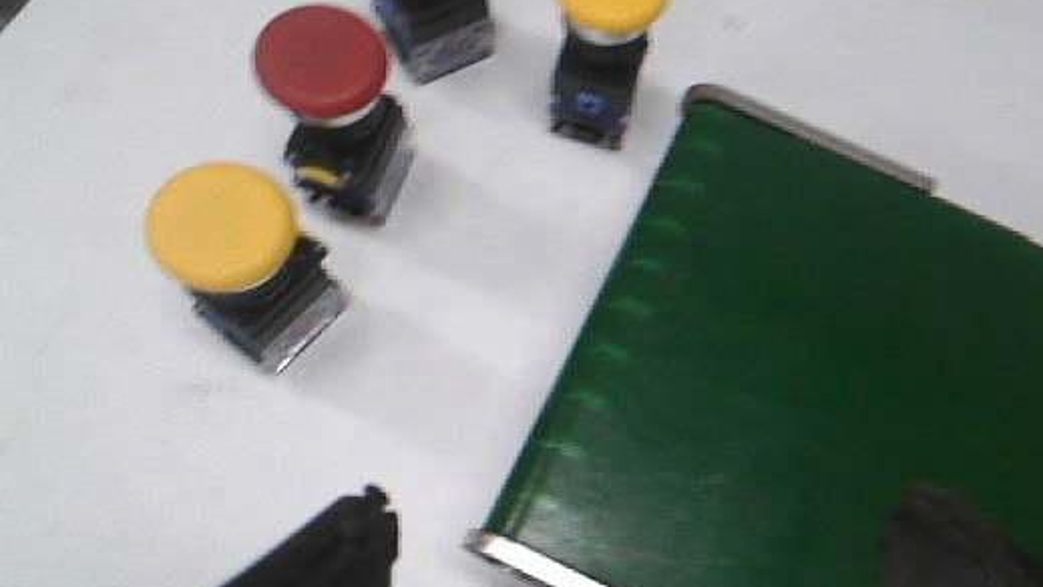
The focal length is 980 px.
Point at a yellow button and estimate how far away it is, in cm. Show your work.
Location: (222, 220)
Edges: (223, 163), (223, 292)
Size in the image = 292 - 163 = 129 px
Actual size ~ 3.6 cm
Distance from the camera = focal length * actual size / size in the image = 980 * 3.6 / 129 = 27.3 cm
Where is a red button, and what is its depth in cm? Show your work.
Location: (318, 55)
Edges: (254, 61), (386, 61)
Size in the image = 386 - 254 = 132 px
Actual size ~ 3.7 cm
Distance from the camera = focal length * actual size / size in the image = 980 * 3.7 / 132 = 27.5 cm
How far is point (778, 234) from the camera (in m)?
0.292
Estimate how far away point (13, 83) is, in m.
0.351
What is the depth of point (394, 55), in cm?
37.4
